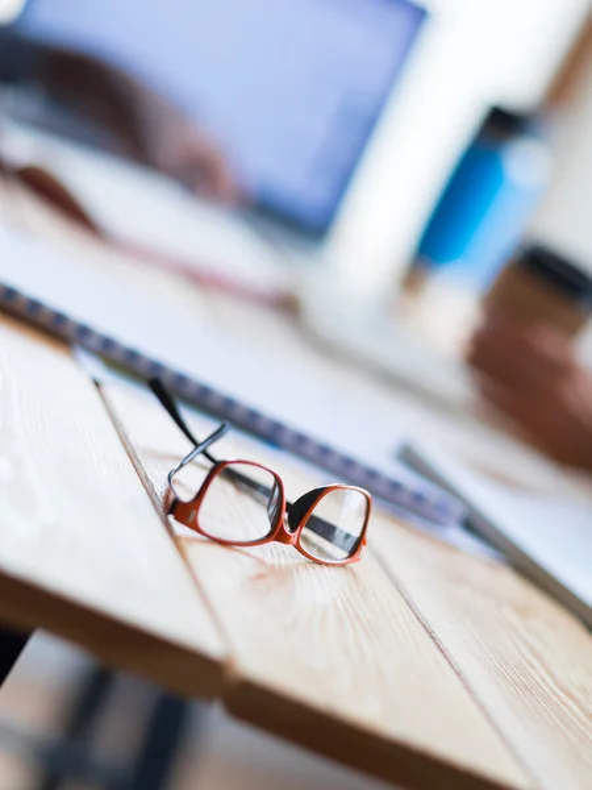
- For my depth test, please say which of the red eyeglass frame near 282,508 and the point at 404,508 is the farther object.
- Of the red eyeglass frame near 282,508 and the point at 404,508, the more remote from the camera is the point at 404,508.
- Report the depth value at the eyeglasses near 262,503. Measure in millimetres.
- The eyeglasses near 262,503 is at a depth of 915 millimetres.
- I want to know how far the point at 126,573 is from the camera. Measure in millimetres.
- The z-distance from the camera to the point at 126,573 is 725 millimetres.
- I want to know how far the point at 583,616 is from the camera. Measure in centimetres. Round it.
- The camera is separated from the point at 583,616 by 106 centimetres.
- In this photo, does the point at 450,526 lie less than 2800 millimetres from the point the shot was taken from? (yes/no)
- yes
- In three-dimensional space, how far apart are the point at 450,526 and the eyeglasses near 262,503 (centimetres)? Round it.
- The distance of the point at 450,526 from the eyeglasses near 262,503 is about 28 centimetres.
